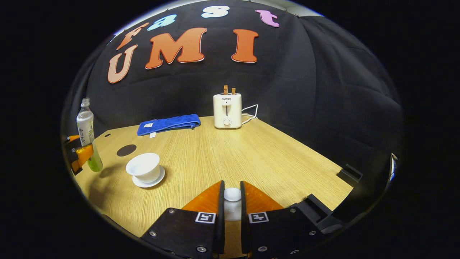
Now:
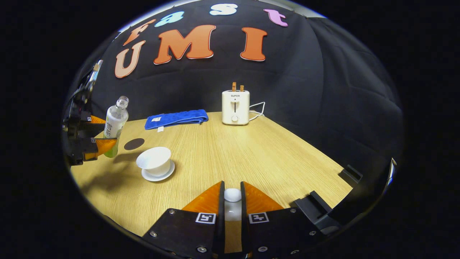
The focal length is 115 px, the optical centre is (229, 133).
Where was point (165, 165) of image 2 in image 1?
[155, 171]
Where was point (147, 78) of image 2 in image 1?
[139, 83]
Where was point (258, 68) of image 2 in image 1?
[250, 70]
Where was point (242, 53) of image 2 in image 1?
[234, 55]
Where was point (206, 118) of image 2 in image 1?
[198, 123]
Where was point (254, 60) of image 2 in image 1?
[246, 62]
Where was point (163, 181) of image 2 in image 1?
[154, 188]
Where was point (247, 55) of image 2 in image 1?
[238, 58]
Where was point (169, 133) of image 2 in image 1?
[161, 139]
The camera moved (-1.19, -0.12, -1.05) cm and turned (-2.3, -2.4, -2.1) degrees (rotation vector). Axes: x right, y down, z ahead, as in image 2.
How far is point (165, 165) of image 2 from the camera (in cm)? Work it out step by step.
Same point in image 1: (155, 171)
Lens distortion: too large to triangulate
Estimated depth ~ 19.1 cm
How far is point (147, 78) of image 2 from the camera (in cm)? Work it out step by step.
Same point in image 1: (139, 83)
Lens distortion: too large to triangulate
Estimated depth ~ 50.0 cm
